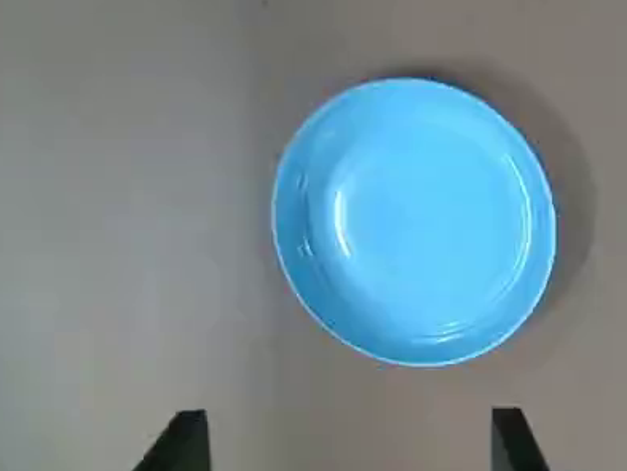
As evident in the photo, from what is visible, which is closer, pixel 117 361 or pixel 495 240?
pixel 495 240

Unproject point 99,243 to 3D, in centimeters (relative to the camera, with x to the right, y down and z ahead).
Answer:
(-18.1, 0.6, 55.4)

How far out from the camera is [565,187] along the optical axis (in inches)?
14.56

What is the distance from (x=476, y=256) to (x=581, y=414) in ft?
0.421

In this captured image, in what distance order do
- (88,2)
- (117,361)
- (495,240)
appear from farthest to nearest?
1. (117,361)
2. (88,2)
3. (495,240)

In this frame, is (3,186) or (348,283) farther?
(3,186)

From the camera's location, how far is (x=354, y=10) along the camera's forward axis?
403mm

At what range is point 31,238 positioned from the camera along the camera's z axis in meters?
0.589

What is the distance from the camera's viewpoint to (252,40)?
0.442m

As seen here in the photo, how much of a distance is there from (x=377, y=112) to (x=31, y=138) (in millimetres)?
322

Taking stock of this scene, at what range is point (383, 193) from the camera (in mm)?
423

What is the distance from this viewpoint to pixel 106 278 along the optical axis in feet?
1.838

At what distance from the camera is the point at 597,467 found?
0.405 metres

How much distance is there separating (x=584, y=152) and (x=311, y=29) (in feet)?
0.652

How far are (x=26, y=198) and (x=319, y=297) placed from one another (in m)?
0.297

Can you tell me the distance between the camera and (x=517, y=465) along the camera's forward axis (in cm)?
11.3

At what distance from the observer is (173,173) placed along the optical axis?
50.1cm

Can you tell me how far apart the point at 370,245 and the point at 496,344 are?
0.110 m

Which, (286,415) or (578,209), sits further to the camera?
(286,415)

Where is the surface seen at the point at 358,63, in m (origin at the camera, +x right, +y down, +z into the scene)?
(0.031, -0.116, 0.411)

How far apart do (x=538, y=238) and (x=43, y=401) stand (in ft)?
1.650

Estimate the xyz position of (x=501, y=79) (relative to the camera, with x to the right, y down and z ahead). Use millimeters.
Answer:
(118, -98, 371)

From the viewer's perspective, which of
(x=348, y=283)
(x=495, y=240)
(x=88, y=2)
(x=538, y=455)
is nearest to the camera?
(x=538, y=455)
